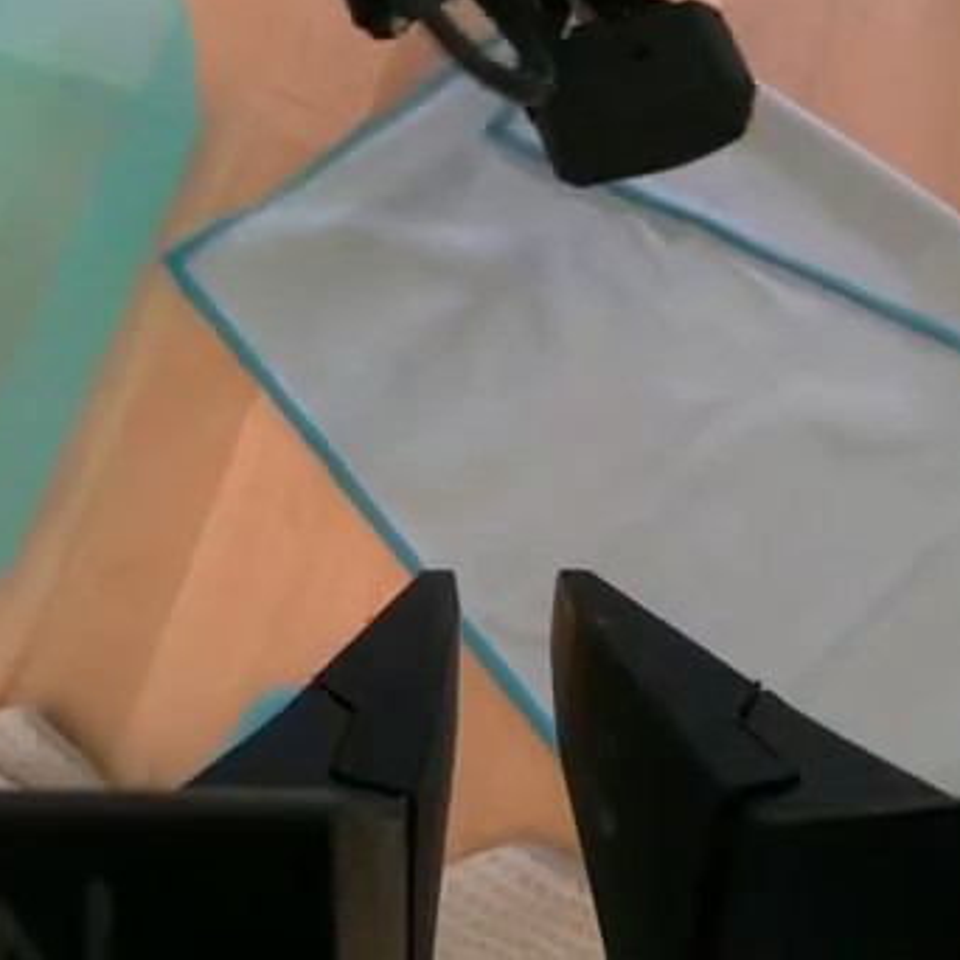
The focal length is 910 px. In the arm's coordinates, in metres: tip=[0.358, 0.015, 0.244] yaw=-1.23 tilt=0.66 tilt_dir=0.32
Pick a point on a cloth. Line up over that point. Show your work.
Cloth: pixel (714, 383)
Spot straight below the gripper: (447, 714)
Offset right in the image ~ 0.114 m
Offset up in the image ~ 0.135 m
Image right, in the arm's axes = (cos(yaw), sin(yaw)) = (cos(-1.23), sin(-1.23)) = (0.334, -0.942)
Image up, in the arm's axes = (-sin(yaw), cos(yaw)) = (0.942, 0.334)
Move = offset right * image right + offset up * image up = 0.114 * (0.334, -0.942) + 0.135 * (0.942, 0.334) = (0.165, -0.062) m
Target = tip + move = (0.358, 0.015) + (0.165, -0.062) = (0.523, -0.047) m
Length of the move = sqrt(0.165**2 + (-0.062)**2) = 0.176 m
Already lined up (within 0.02 m)? 0.176 >= 0.02, so no
